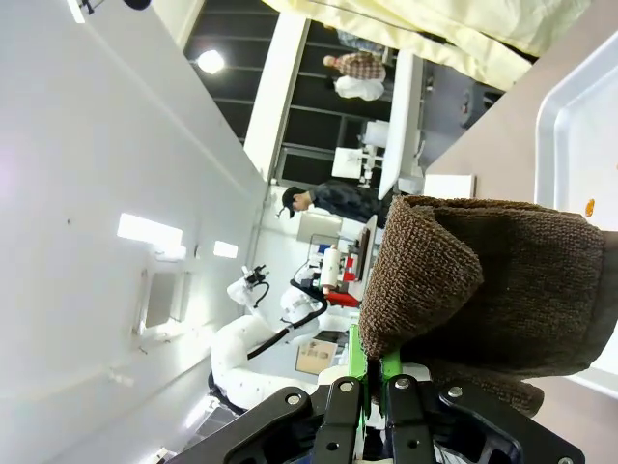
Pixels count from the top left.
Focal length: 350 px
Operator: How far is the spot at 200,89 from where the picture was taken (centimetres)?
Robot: 313.6 cm.
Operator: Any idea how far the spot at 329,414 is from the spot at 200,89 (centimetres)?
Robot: 356.9 cm.
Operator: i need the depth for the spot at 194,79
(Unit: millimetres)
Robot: 2970 mm.
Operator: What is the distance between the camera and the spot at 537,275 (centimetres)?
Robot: 11.5 cm.
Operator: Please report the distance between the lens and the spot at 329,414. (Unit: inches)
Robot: 3.5 in.
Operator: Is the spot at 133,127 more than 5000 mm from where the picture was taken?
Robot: No.
